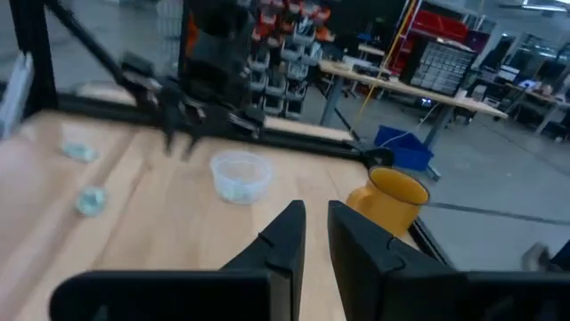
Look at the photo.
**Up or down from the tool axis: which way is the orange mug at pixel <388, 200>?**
Down.

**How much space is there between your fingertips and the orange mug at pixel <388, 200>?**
0.385 m.

